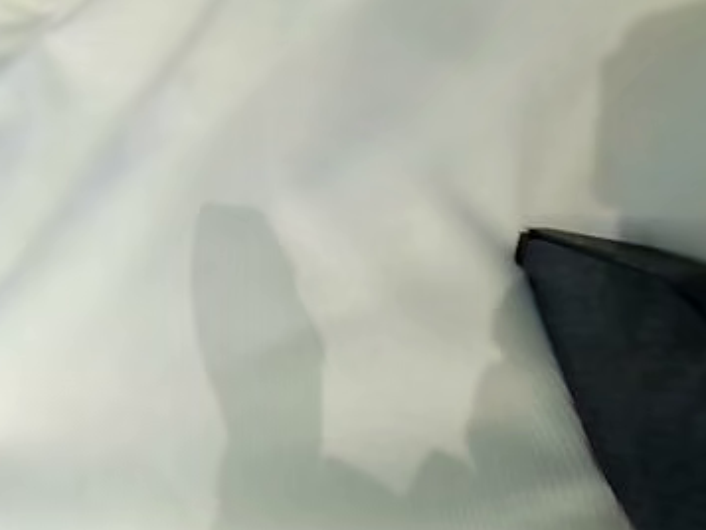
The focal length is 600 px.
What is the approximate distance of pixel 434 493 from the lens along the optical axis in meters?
0.096

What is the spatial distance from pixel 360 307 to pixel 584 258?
1.63 inches

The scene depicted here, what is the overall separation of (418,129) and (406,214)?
16 mm

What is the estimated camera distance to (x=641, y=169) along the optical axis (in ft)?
0.309

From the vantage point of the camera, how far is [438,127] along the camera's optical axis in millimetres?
111

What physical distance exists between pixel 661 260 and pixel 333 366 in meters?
0.056

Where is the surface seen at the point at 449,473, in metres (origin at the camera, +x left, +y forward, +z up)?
(-0.014, 0.096, -0.032)

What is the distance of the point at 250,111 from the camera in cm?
14.1

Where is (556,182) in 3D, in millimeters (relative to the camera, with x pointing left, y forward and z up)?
(-32, 101, 13)

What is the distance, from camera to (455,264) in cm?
10.5

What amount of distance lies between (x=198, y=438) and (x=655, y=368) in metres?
0.084

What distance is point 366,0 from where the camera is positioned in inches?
5.17

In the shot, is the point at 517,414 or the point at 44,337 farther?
the point at 44,337

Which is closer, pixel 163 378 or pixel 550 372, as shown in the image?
pixel 550 372

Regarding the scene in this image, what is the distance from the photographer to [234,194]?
0.441ft

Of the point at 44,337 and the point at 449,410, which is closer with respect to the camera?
the point at 449,410

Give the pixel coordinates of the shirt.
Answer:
(398,36)

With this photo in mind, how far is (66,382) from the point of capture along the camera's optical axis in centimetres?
14.9
